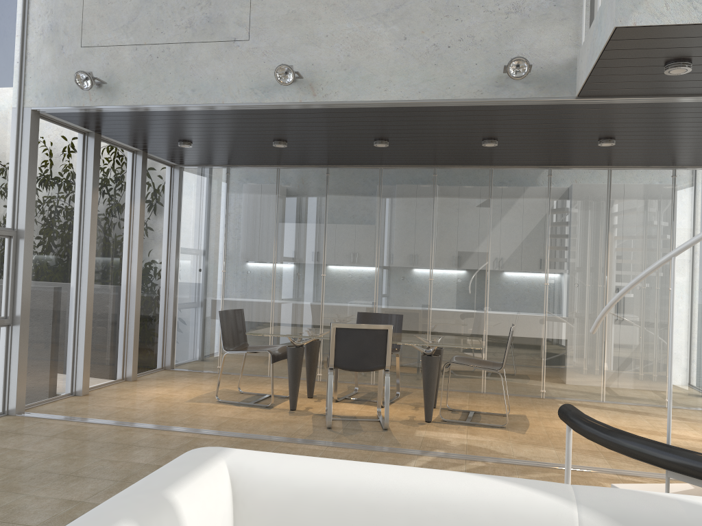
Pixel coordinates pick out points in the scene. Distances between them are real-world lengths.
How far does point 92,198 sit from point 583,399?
5.80 meters

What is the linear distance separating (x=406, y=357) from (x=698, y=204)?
3.71m

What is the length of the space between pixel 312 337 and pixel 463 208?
105 inches

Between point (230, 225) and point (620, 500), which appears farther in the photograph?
point (230, 225)

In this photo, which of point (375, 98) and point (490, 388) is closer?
point (375, 98)

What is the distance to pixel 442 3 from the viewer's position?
15.2 feet

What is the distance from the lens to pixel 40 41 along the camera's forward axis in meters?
5.33

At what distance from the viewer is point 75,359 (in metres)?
6.19

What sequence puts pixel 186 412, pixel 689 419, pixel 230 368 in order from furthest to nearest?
pixel 230 368 → pixel 689 419 → pixel 186 412

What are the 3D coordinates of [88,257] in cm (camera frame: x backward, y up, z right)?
(-621, 5, -268)

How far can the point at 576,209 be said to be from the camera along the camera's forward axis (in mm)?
7024

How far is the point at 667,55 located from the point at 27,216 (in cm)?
508

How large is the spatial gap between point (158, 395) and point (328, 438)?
7.59 ft

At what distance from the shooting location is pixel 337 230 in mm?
7569

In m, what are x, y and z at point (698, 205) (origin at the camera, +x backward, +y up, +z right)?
(-6.76, 0.64, 3.87)

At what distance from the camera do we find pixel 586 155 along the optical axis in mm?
6409

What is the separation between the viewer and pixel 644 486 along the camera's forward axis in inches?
112

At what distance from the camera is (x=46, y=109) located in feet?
17.5

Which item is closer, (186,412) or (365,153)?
(186,412)

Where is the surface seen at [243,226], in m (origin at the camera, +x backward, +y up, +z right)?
(-7.83, 0.47, -1.38)

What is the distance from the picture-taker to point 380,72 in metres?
4.72

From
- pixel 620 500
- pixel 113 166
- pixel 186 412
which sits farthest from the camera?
pixel 113 166

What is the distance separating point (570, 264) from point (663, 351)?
138 centimetres
